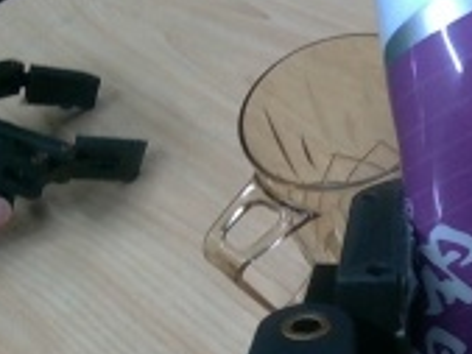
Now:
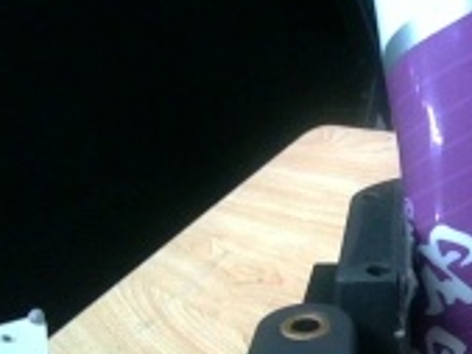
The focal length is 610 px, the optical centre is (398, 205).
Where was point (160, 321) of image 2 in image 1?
[80, 18]
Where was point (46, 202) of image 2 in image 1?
out of view
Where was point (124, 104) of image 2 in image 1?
out of view
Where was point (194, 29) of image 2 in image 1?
out of view
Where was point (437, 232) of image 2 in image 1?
moved
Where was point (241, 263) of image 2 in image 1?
out of view
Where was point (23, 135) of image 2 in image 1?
out of view
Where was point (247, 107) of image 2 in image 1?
out of view
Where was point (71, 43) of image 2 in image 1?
out of view
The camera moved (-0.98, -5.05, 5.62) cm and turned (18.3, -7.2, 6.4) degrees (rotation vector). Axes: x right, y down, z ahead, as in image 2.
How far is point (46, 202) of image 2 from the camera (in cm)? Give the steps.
In image 1: out of view, so can't triangulate
Depth by eye ≈ 105.0 cm
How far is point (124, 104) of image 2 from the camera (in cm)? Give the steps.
In image 1: out of view, so can't triangulate
Depth by eye ≈ 113.1 cm
